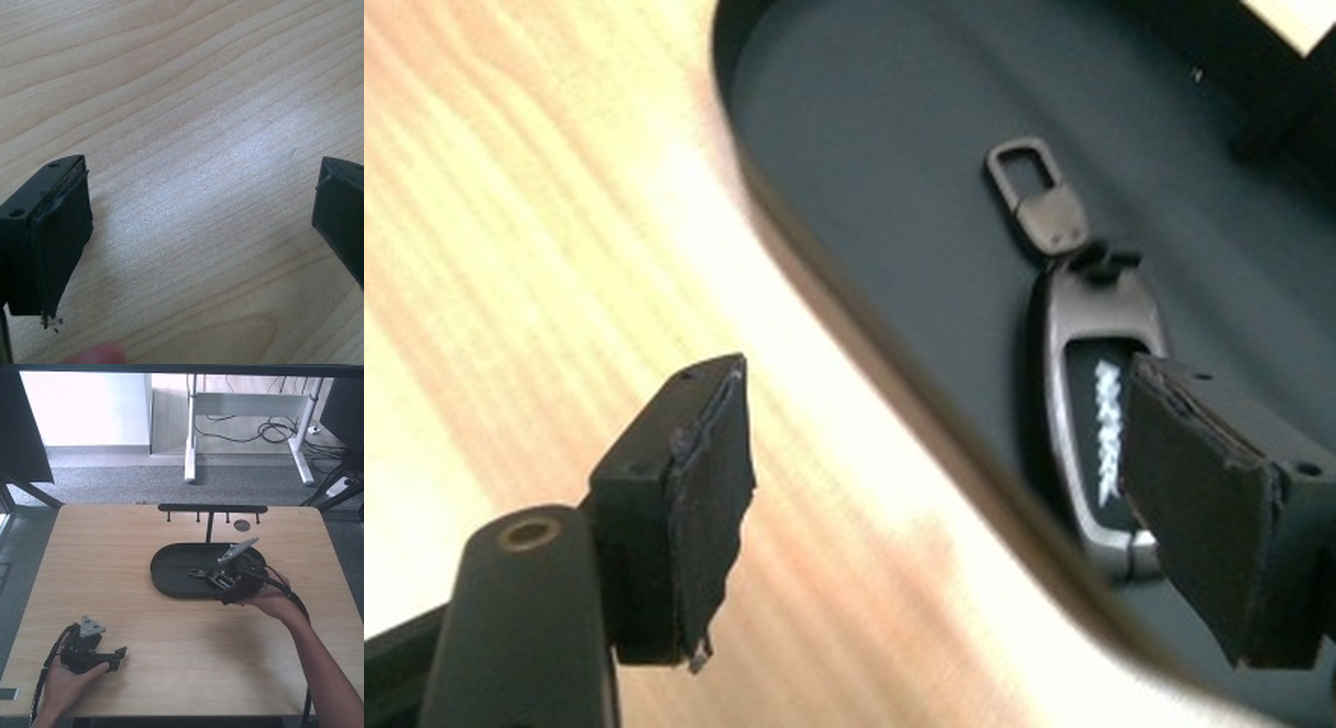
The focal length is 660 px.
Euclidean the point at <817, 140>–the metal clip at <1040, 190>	2.9 inches
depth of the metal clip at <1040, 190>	8.3 inches
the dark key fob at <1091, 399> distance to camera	6.9 inches
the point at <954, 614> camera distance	6.9 inches
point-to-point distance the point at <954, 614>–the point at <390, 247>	7.9 inches
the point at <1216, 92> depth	8.8 inches
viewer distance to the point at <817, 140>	8.6 inches
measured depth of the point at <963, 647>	6.8 inches
